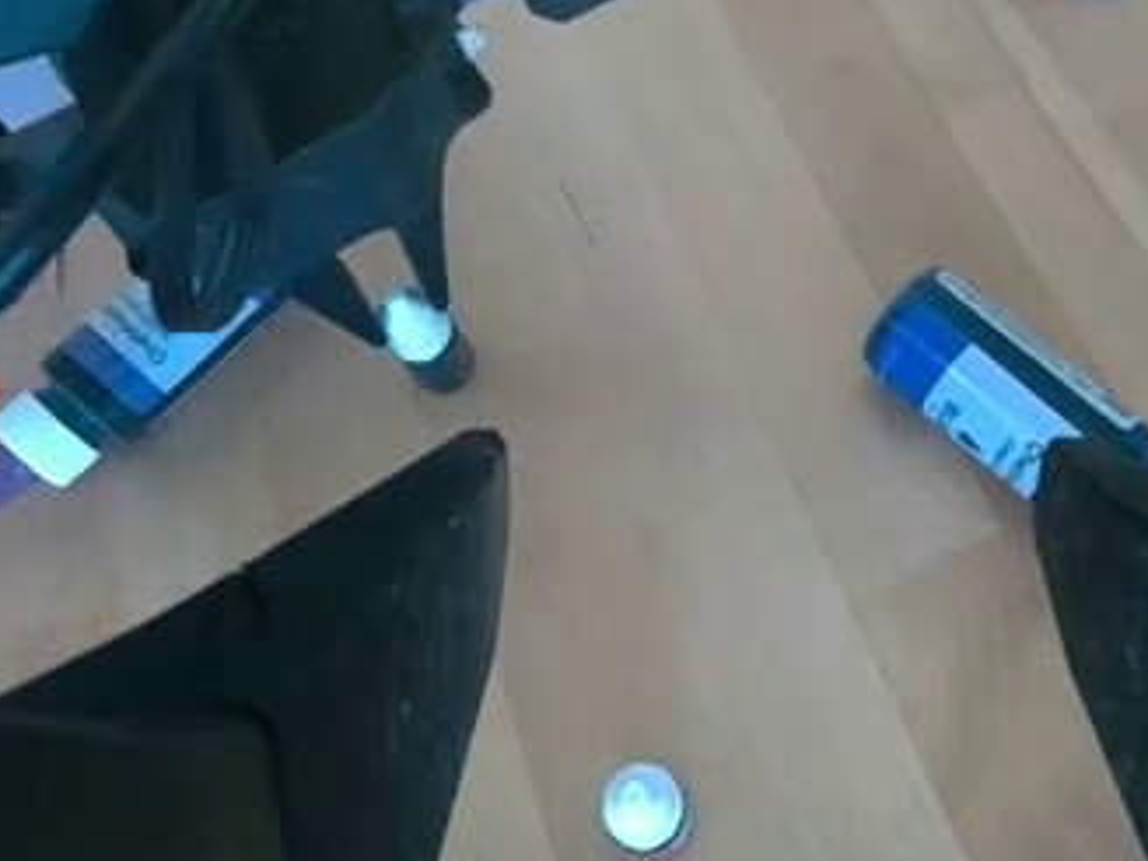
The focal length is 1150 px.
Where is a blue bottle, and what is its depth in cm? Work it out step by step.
Location: (988, 400)
Edges: (969, 449), (1048, 350)
Span in the image = √((1048 − 969)² + (449 − 350)²) = 127 px
Actual span ≈ 3.3 cm
Depth = focal length × actual span ÷ span in the image = 1150 × 3.3 ÷ 127 = 29.9 cm
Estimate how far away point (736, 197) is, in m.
0.37
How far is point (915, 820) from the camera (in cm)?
27.6
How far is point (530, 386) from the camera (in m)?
0.34
